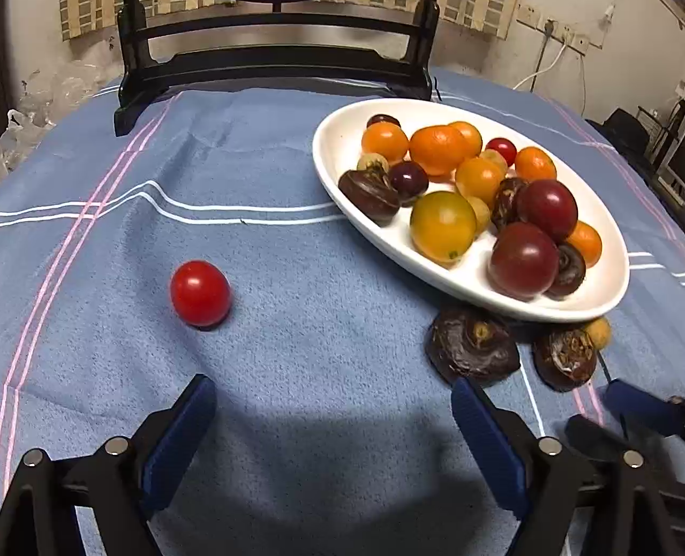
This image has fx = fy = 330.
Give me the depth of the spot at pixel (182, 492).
About 9.7 cm
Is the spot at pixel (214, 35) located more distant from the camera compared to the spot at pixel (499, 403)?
Yes
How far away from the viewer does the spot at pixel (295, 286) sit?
About 16.9 cm
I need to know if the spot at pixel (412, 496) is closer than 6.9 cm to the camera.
No
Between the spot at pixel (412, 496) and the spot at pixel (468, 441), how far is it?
About 4.1 cm
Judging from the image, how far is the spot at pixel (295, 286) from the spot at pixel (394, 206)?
About 7.0 cm
